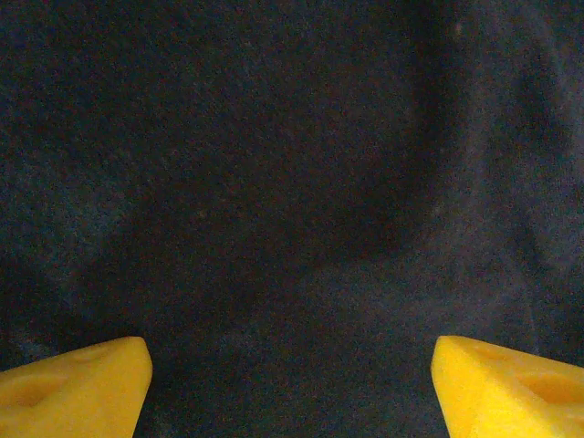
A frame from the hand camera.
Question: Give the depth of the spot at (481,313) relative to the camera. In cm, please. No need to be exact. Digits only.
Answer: 13

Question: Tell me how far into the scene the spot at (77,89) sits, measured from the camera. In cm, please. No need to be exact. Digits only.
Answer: 8

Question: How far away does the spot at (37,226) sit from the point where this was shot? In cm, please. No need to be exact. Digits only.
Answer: 8

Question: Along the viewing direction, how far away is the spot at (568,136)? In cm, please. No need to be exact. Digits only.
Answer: 12

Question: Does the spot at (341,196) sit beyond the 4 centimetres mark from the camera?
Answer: Yes

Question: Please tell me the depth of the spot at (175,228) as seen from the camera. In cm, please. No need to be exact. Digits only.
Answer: 9

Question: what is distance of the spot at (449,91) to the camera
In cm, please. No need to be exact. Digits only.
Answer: 10

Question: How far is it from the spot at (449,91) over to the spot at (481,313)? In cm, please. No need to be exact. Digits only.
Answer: 8

